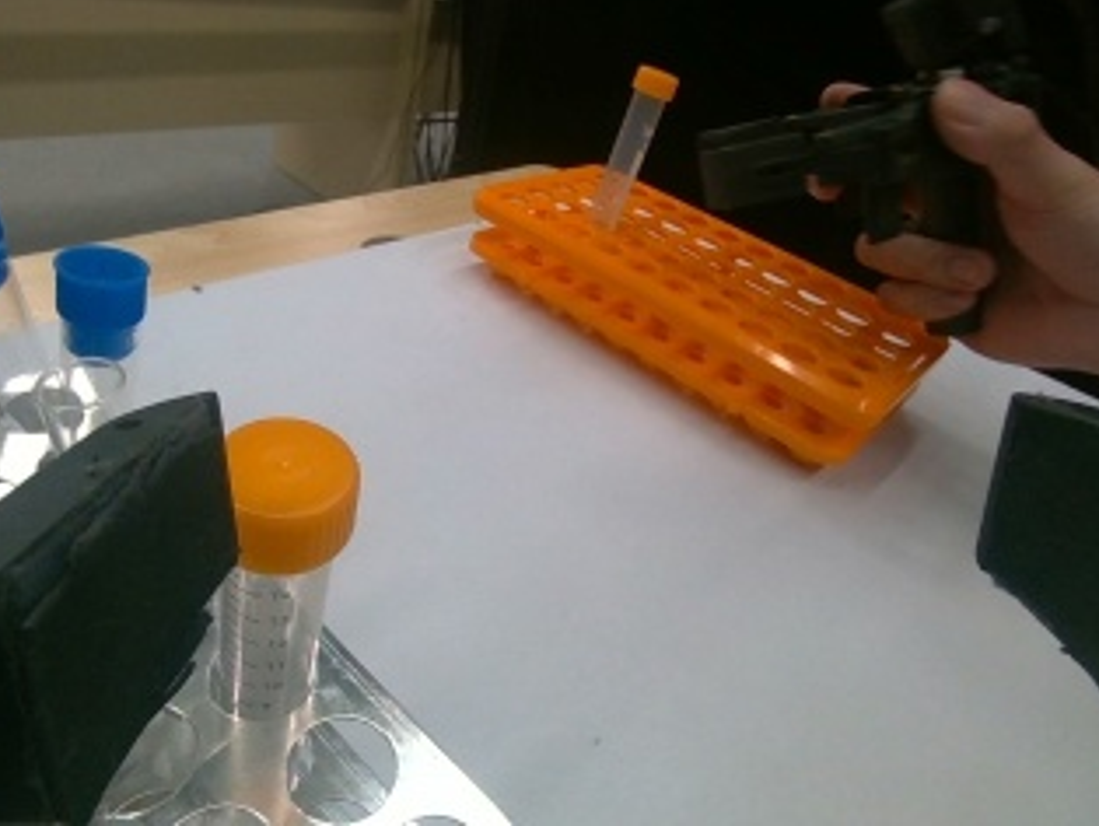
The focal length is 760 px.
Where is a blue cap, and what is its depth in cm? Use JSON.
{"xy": [99, 271], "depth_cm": 14.5}
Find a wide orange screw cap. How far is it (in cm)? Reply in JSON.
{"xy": [292, 463], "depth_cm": 10.8}
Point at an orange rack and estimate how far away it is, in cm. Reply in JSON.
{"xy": [775, 341], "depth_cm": 34.8}
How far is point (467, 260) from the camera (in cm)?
46.0
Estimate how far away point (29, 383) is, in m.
0.176
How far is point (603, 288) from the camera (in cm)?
41.1
